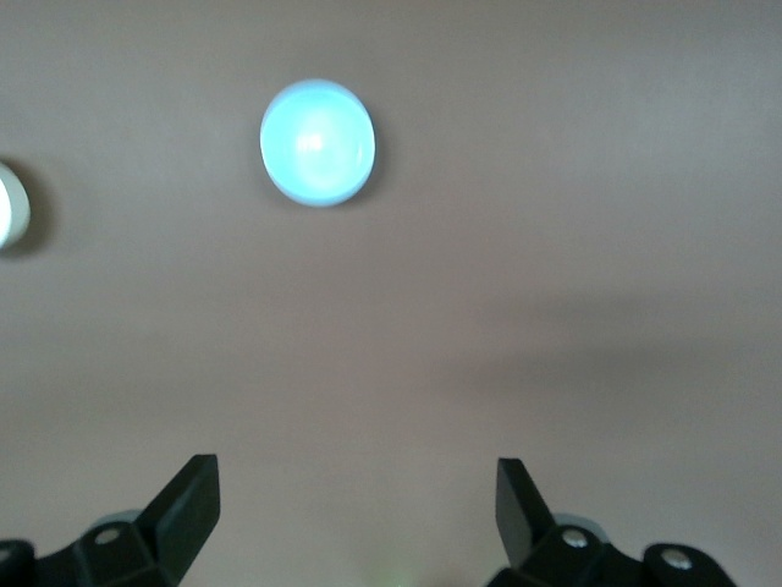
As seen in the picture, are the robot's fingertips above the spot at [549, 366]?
nope

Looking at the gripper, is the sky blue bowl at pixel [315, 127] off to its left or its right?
left

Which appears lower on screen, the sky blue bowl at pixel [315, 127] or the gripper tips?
the gripper tips

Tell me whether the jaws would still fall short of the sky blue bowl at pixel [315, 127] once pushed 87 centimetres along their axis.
nope

